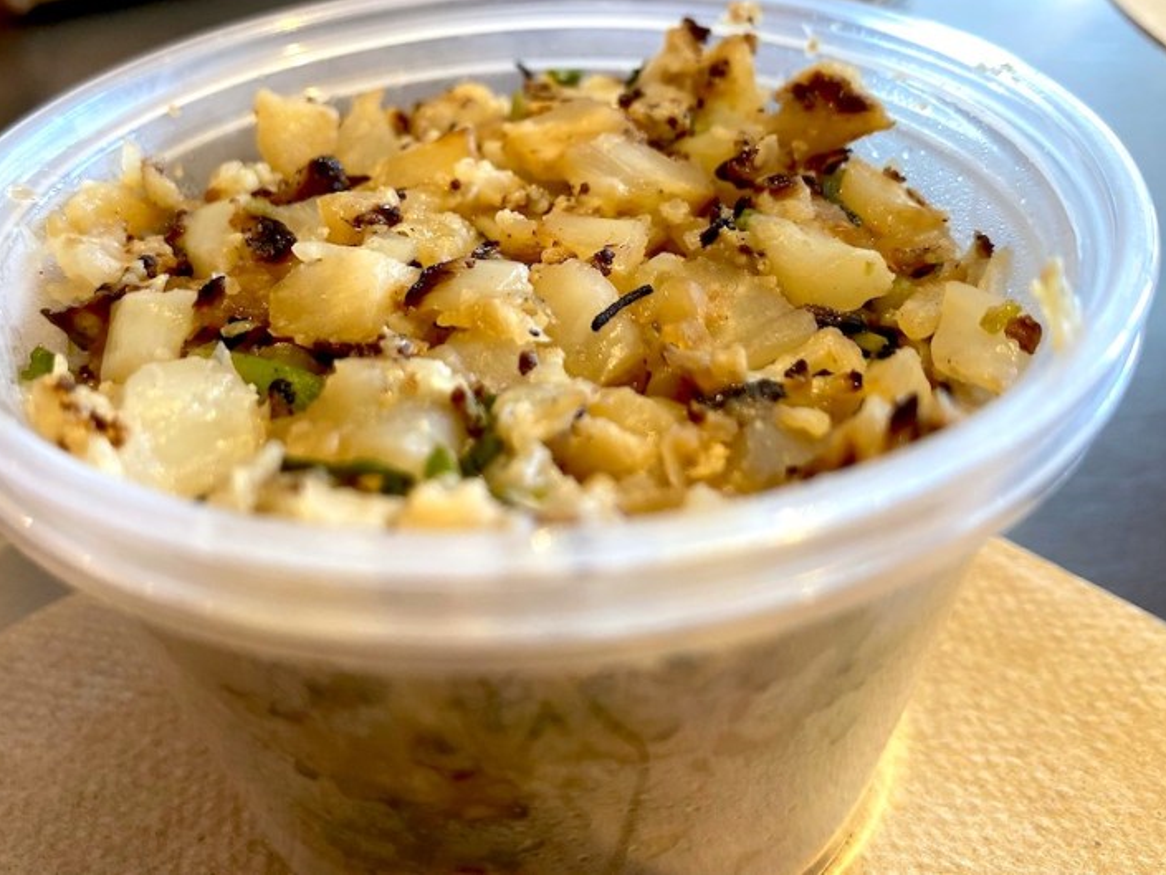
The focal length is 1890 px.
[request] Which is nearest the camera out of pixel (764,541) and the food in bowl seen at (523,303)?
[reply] pixel (764,541)
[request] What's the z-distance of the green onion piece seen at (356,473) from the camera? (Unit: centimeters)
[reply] roughly 9.7 cm
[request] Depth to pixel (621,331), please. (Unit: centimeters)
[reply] roughly 11.0 cm
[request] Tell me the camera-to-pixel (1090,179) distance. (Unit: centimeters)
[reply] roughly 11.2 cm
